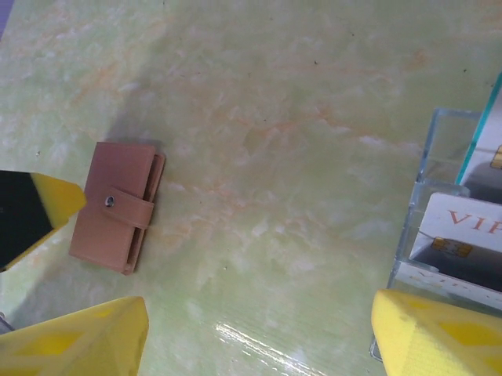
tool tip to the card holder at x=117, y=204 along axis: 0.151 m
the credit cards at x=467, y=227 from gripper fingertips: 0.070 m
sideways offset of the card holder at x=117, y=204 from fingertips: left 0.112 m
